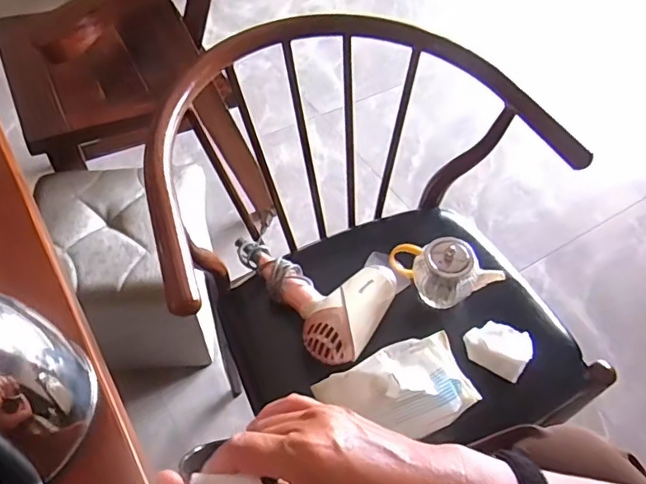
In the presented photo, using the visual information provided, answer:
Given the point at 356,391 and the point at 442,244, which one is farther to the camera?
the point at 442,244

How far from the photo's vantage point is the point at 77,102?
3.526 feet

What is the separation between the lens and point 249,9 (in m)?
2.222

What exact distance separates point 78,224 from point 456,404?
2.457ft

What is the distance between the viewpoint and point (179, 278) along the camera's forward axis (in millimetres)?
505

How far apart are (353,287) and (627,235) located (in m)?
1.139

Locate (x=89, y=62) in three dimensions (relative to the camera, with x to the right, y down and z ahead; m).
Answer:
(-0.502, -0.387, 1.131)

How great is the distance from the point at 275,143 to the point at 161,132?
42.59 inches

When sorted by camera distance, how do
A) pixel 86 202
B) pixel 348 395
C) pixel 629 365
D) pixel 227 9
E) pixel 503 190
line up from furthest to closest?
pixel 227 9
pixel 503 190
pixel 629 365
pixel 86 202
pixel 348 395

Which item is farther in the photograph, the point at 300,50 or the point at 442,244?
the point at 300,50

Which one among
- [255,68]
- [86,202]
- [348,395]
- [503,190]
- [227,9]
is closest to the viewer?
[348,395]

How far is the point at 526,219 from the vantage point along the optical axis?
1554mm

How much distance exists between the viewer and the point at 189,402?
1.117 meters

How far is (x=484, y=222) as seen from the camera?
1.465 m

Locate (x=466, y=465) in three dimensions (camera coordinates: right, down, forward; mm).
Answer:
(83, 130, 302)

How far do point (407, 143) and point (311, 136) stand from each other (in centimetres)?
30.5

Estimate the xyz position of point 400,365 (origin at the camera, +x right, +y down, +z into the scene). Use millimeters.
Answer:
(98, 156, 658)

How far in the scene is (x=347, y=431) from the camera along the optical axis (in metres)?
0.297

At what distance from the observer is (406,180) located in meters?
1.581

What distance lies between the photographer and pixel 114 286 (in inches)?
35.30

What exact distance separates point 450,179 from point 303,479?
669 mm

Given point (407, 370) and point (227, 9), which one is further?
point (227, 9)

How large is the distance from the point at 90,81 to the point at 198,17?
0.287 metres
